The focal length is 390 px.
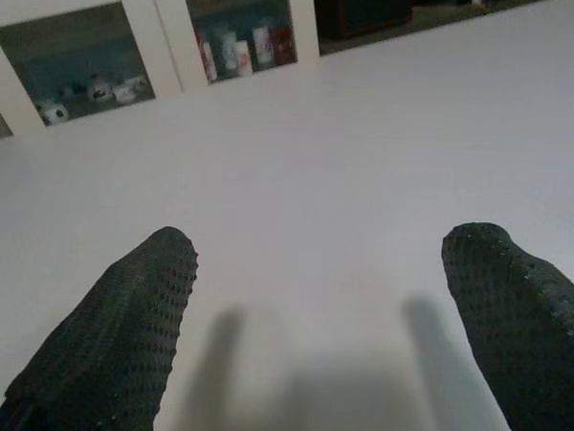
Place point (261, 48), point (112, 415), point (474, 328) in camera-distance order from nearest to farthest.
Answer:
point (112, 415) < point (474, 328) < point (261, 48)

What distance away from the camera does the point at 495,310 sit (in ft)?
0.260

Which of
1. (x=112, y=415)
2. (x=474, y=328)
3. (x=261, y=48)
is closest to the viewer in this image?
(x=112, y=415)

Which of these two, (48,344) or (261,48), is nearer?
(48,344)

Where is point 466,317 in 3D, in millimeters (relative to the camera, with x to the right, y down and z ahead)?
(42, 24, 91)

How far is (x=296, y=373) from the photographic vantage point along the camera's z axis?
161 mm

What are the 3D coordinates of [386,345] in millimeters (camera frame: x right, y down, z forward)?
(42, 55, 163)

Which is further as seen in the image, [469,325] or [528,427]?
[469,325]

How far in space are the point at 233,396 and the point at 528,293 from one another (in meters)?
0.126

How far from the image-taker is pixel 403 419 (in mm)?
138

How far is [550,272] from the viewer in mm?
72

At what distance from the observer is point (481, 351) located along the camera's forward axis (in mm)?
84

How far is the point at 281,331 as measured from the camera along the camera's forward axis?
0.590 feet

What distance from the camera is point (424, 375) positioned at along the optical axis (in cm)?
15.0

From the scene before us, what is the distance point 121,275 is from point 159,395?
24mm

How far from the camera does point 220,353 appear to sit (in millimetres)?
177

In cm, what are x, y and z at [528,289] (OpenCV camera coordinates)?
(4.4, 1.3, 7.0)

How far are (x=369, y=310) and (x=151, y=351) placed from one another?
0.126 metres

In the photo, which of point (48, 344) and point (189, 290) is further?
point (189, 290)

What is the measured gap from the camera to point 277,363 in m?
0.167
